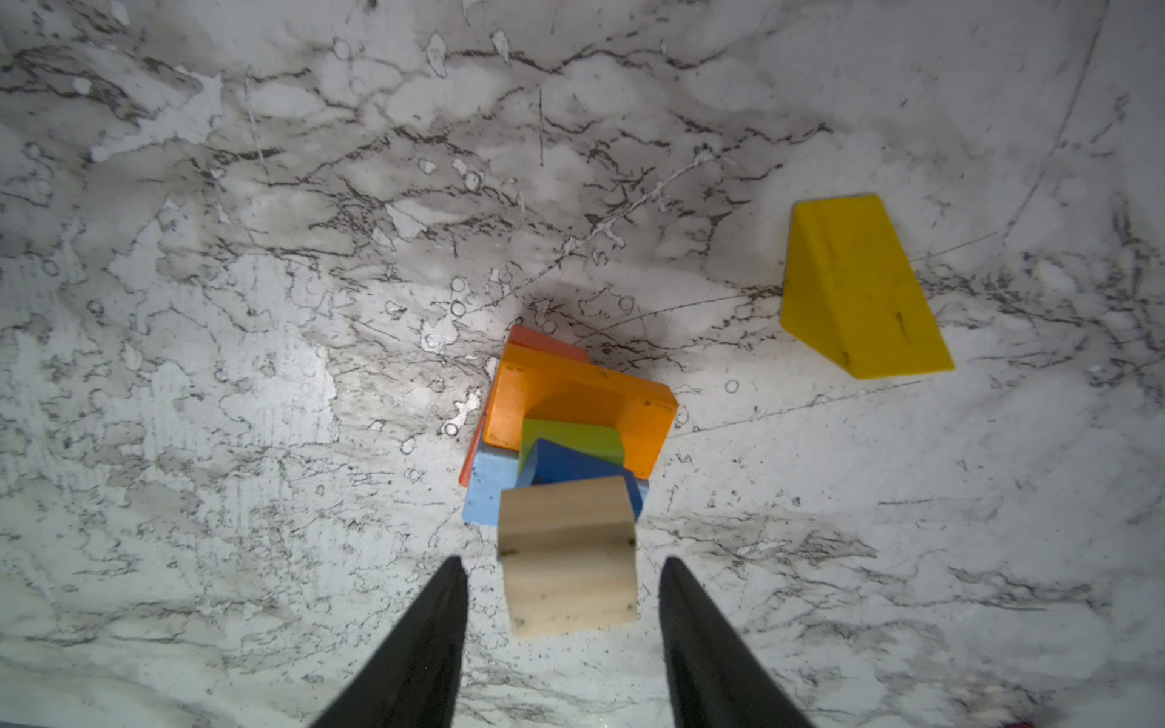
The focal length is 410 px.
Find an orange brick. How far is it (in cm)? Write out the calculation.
Location: (543, 385)
Edge pixels: (493, 392), (666, 436)
Size in pixels = sqrt((666 - 493)^2 + (436 - 392)^2) = 179 px
True size ≈ 5.7 cm
Depth = focal length * true size / size in pixels = 410 * 5.7 / 179 = 13.1 cm
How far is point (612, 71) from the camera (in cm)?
12.1
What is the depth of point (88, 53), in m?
0.115
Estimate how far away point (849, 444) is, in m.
0.171
